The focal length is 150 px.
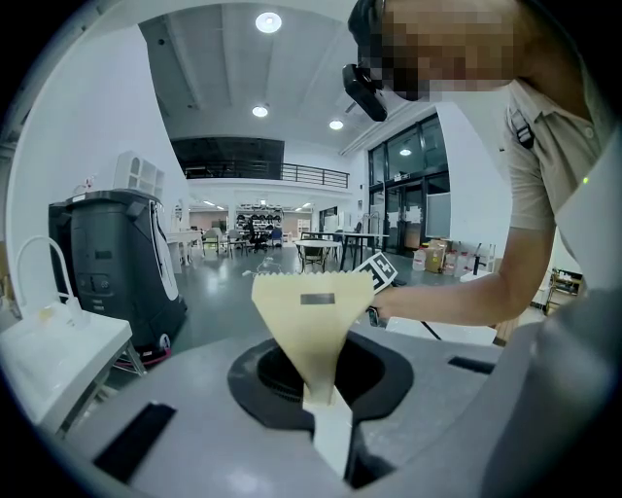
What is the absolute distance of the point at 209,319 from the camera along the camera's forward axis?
1134 mm

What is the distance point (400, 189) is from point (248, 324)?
570.8 cm

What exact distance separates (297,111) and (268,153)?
2.30 metres

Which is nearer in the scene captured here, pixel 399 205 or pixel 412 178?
pixel 412 178

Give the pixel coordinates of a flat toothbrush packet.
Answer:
(313, 321)

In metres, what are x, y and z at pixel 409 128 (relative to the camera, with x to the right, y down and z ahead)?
(3.460, -4.141, 3.735)

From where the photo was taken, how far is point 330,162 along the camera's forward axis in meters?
6.56

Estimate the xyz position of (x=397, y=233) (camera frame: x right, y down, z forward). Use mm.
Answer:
(3091, -446, 4834)

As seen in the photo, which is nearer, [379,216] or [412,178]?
[412,178]

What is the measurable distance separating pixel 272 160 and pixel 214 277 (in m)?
6.14

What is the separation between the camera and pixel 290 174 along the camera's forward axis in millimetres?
6159

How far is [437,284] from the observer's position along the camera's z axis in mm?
2035

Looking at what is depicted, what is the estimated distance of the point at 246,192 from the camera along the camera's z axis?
573.0cm

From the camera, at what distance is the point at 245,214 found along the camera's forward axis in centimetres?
575.1

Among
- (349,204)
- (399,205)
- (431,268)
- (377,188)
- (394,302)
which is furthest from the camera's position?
(349,204)

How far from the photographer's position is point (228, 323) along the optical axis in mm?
1129

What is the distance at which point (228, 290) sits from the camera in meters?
1.81

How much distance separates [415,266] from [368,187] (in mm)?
4351
